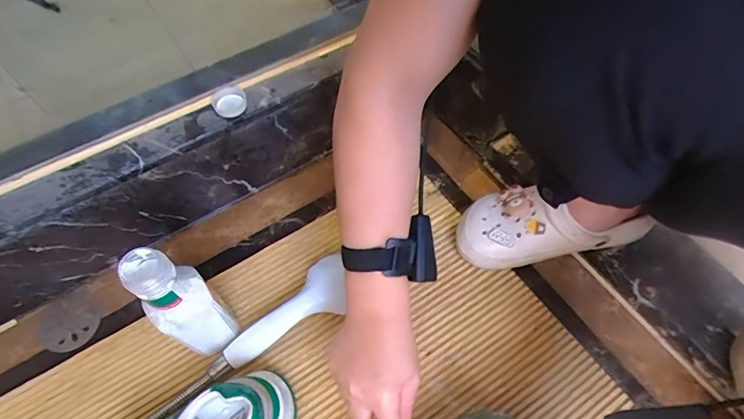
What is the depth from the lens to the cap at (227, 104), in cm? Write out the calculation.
Opposite edges: (211, 102), (247, 102)
True span across the line of sight ≈ 4.4 cm
Apparent span = 247 - 211 = 36 px
Focal length ≈ 410 px
Depth = focal length * true span / apparent span = 410 * 4.4 / 36 = 50.1 cm
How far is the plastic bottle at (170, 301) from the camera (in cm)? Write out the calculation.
Opposite edges: (135, 248), (219, 351)
True span across the line of sight ≈ 14.1 cm
Apparent span = sqrt((219 - 135)^2 + (351 - 248)^2) = 133 px
Depth = focal length * true span / apparent span = 410 * 14.1 / 133 = 43.5 cm
